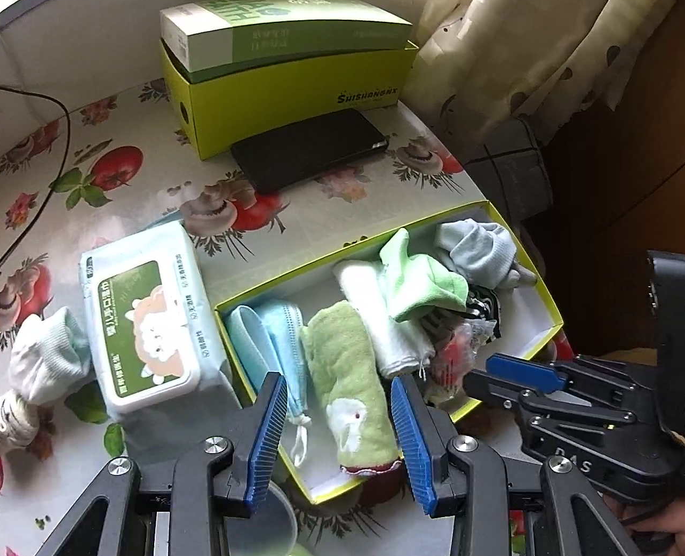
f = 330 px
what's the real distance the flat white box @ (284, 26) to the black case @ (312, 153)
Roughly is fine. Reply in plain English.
The estimated distance from the black case @ (312, 153) to the flat white box @ (284, 26) is 138 mm.
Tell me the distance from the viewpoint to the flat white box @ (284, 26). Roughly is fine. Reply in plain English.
The distance from the camera to the flat white box @ (284, 26) is 220 mm.
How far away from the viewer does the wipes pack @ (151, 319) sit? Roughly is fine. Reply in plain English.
The camera depth at the wipes pack @ (151, 319) is 171 mm.
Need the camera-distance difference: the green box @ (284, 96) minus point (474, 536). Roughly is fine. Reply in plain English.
The additional distance from the camera to the green box @ (284, 96), beyond point (474, 536), is 250 mm.
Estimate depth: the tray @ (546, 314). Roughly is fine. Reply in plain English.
The distance from the camera to the tray @ (546, 314) comes out to 287 mm.
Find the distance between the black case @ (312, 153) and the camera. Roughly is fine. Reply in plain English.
The black case @ (312, 153) is at a depth of 323 mm.
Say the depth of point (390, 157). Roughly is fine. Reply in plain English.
The estimated depth of point (390, 157) from the camera is 357 mm.
